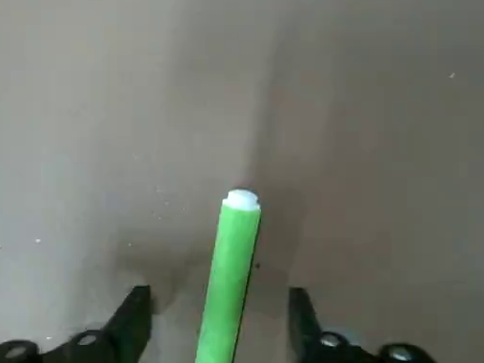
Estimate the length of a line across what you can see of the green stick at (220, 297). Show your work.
True size ≈ 1.6 cm
Edge pixels: (206, 295), (245, 302)
Size in pixels = √((245 - 206)² + (302 - 295)²) = 40 px
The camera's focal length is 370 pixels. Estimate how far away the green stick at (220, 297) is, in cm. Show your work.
Distance = focal length × true size / size in pixels = 370 × 1.6 / 40 = 14.8 cm
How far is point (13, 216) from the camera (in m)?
0.148
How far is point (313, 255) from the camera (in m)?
0.148
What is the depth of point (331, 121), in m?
0.141
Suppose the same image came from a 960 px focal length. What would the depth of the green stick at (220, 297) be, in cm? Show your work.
Distance = focal length × true size / size in pixels = 960 × 1.6 / 40 = 38.4 cm
